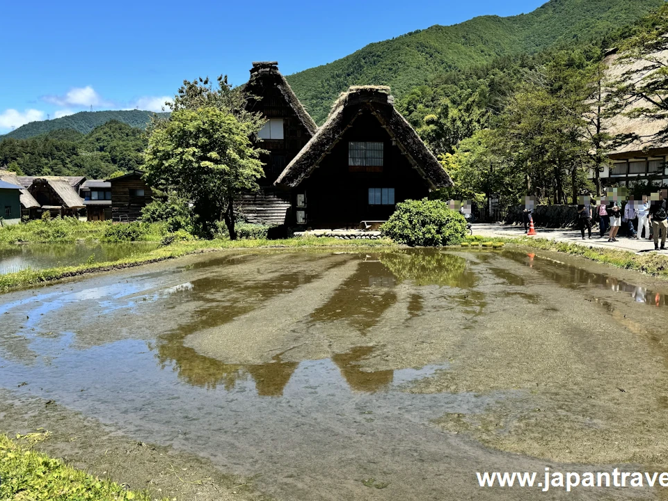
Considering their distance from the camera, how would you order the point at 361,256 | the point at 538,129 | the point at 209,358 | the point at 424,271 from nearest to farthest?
the point at 209,358 < the point at 424,271 < the point at 361,256 < the point at 538,129

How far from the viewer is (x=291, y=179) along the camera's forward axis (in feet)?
76.5

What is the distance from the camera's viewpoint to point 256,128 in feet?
95.0

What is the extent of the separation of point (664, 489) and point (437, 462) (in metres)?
1.43

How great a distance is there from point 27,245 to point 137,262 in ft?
50.9

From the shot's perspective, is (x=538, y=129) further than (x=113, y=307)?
Yes

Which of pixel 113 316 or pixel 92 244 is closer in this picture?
pixel 113 316

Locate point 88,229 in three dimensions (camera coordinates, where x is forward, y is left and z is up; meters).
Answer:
(37.24, 16.37, 1.43)

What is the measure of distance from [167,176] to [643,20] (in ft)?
67.9

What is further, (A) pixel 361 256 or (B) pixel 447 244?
(B) pixel 447 244

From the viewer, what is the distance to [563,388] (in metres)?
4.86

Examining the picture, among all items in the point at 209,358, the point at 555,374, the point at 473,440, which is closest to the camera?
the point at 473,440

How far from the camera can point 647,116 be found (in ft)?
68.8

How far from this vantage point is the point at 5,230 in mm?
33222

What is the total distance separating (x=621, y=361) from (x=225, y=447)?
4.22 metres

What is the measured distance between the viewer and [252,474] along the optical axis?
142 inches

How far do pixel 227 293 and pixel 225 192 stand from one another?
43.7 feet

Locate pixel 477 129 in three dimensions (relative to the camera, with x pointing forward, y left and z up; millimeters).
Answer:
(48830, -13447, 11294)

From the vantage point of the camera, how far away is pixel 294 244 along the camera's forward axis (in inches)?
827

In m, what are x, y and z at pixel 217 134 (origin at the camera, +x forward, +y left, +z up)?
(22.60, 4.80, 4.82)

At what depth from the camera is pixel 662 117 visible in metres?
20.0

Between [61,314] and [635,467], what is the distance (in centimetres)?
869

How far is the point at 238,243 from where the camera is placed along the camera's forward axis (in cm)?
2129
